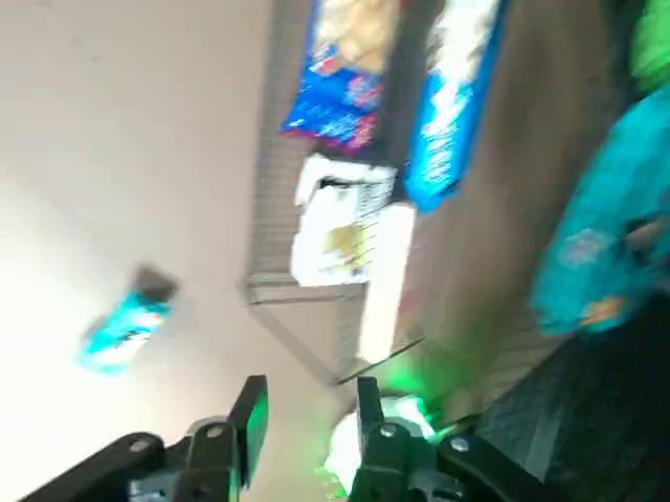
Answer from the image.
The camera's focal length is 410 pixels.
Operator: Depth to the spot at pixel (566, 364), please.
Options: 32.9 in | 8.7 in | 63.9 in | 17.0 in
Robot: 32.9 in
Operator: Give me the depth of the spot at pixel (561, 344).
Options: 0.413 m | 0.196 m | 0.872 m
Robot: 0.872 m
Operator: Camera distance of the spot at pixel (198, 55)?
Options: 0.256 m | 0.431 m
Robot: 0.431 m
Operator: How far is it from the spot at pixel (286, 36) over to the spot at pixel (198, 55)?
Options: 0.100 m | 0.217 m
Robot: 0.100 m
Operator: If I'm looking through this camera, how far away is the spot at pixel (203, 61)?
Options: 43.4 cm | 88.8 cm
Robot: 43.4 cm
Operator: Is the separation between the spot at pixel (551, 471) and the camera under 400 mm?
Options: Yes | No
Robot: No
